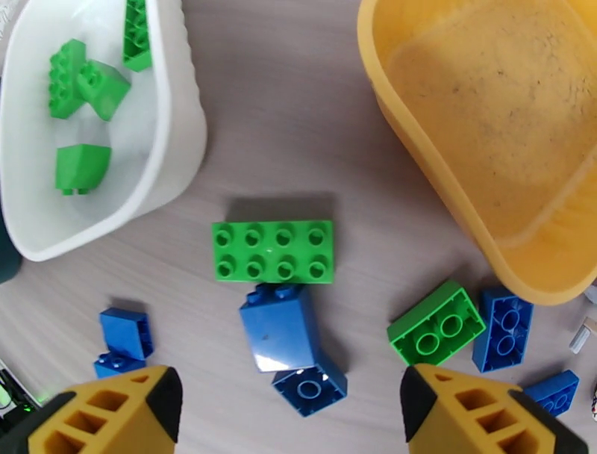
Which horizontal and vertical shift centers the end effector on the flat green brick at 273,250 in millimetres? A rough figure will do. Answer in a sentence. Answer: Jog 14 millimeters to the left and 5 millimeters up.
How far to go forward till I'm level with the flat green brick at 273,250 in millimetres? A rough figure will do. Tell me briefly. Answer: Roughly 76 millimeters.
am i left of the blue block at 280,328
Reply YES or NO. Answer: NO.
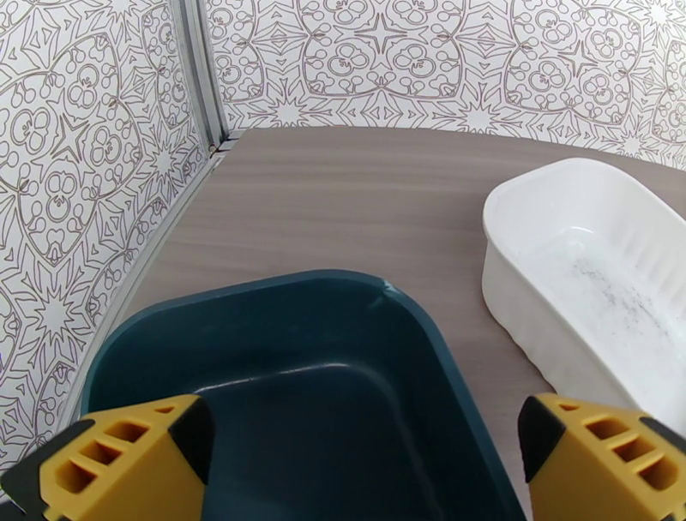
How far to go forward till I'm level with the teal tray at 300,359 in millimetres? A rough figure will do. Tell me briefly. Answer: Roughly 91 millimeters.
am i left of the teal tray at 300,359
Reply YES or NO. Answer: NO.
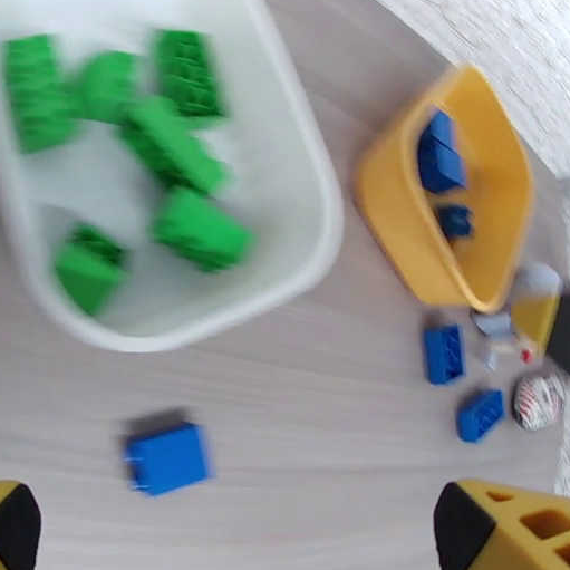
How far to go forward till I'm level with the yellow plastic tray at 385,206 in millimetres? A rough figure will do. Tell me briefly. Answer: Roughly 254 millimeters.
am i left of the yellow plastic tray at 385,206
Reply YES or NO. Answer: YES.
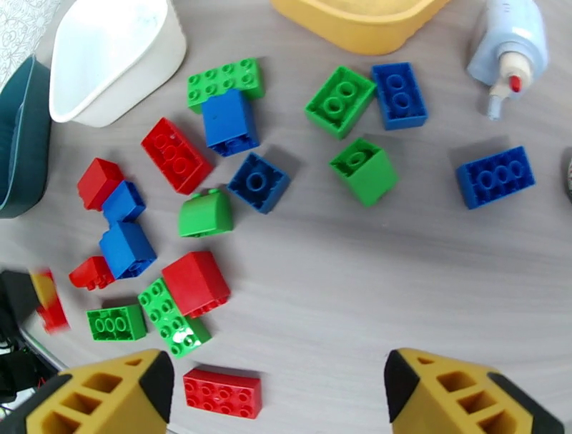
How far to go forward till I'm level with the flat red brick in millimetres? A rough figure will do. Tell me briefly. Answer: Roughly 62 millimeters.
am i left of the flat red brick
Reply YES or NO. Answer: NO.
